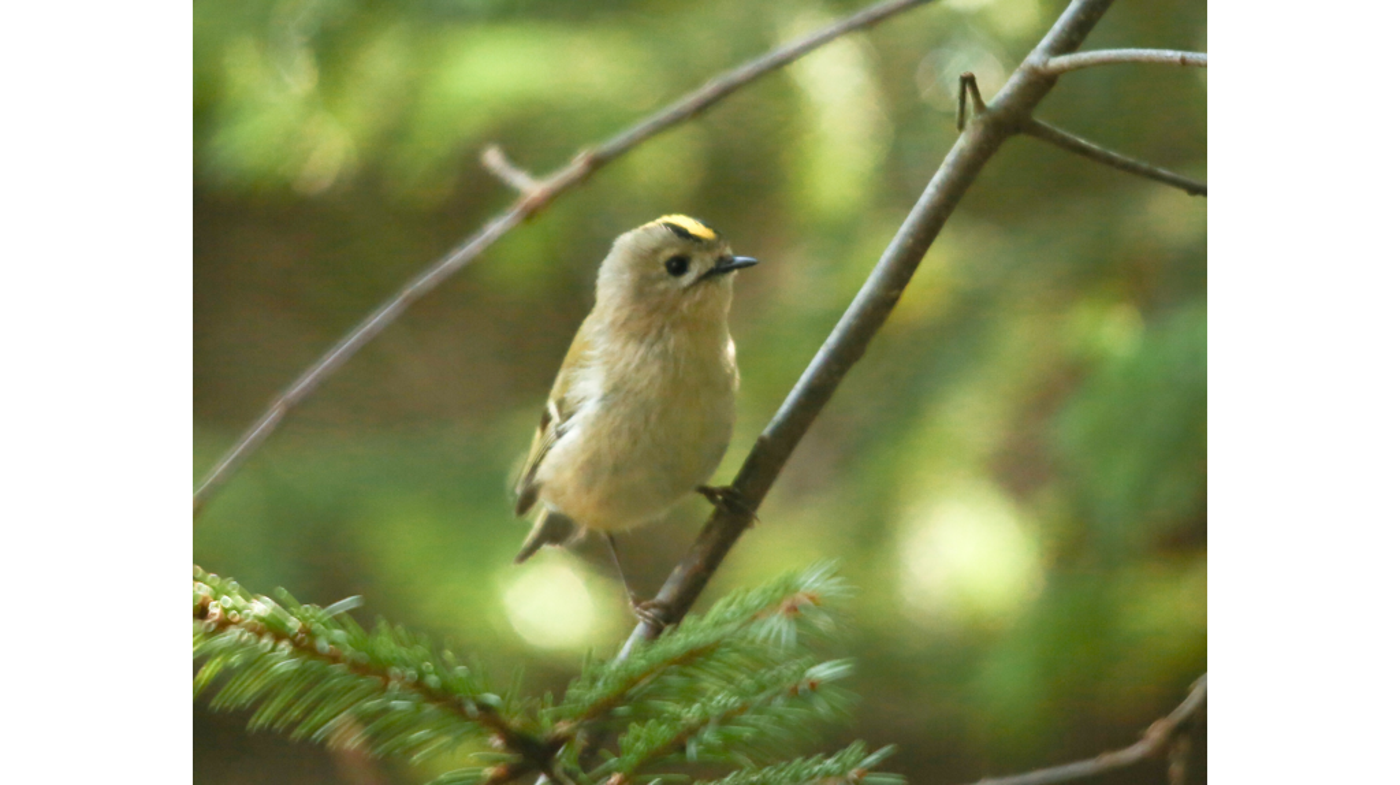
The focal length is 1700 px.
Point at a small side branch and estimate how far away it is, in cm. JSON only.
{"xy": [1109, 157], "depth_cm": 34.8}
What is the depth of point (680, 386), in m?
0.43
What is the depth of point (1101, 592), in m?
0.51
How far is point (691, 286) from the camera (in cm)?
44.0
